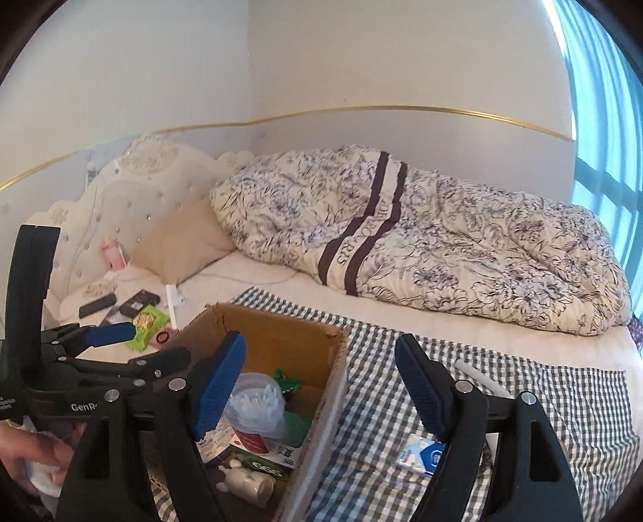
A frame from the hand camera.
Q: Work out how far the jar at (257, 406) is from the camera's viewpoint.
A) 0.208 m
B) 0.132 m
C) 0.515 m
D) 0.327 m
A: A
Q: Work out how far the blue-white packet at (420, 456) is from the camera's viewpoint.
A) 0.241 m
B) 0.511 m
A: A
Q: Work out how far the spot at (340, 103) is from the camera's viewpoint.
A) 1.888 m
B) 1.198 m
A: B
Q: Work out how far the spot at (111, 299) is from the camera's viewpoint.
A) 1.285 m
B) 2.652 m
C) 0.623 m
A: C
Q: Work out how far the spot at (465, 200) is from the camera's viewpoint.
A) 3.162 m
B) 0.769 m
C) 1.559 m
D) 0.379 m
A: B
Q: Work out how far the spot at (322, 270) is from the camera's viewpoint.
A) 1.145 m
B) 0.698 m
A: B
